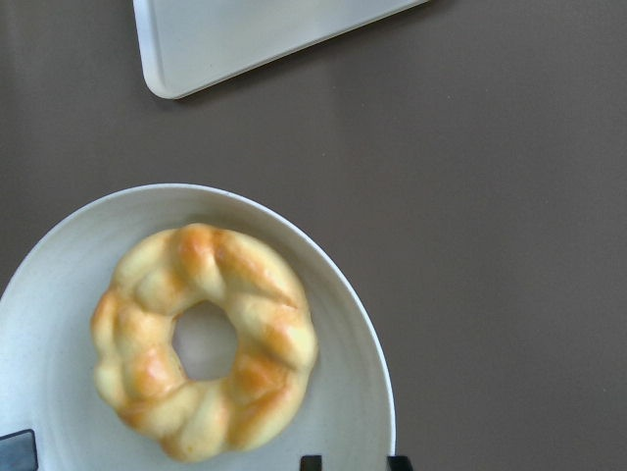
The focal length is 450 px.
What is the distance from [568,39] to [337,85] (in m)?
0.168

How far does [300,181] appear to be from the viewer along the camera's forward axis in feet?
1.248

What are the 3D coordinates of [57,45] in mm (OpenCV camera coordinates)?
(-282, -206, 495)

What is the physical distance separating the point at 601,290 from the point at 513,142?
0.378 ft

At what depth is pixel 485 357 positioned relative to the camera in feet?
1.057

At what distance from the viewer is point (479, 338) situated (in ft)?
1.064

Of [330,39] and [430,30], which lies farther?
[330,39]

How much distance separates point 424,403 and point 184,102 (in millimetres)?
336

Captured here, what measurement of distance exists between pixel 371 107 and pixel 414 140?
0.045 m

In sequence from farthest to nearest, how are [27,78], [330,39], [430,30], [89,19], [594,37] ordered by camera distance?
[27,78], [89,19], [330,39], [430,30], [594,37]

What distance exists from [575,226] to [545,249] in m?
0.025

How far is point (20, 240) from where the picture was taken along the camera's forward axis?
0.505 m

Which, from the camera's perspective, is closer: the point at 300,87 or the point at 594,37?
the point at 594,37

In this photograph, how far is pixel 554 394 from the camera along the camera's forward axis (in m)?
0.305

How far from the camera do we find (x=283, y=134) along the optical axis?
38.8 centimetres

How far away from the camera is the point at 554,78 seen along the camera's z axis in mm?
314

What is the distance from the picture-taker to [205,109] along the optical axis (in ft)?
1.375

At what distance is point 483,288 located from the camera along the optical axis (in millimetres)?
325

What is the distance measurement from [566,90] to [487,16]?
0.080m

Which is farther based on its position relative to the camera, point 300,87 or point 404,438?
point 300,87

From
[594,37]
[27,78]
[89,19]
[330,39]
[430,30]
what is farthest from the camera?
[27,78]

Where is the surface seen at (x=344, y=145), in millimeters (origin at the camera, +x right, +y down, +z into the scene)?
(24, -72, 367)

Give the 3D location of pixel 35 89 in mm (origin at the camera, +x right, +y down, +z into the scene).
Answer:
(-312, -161, 504)
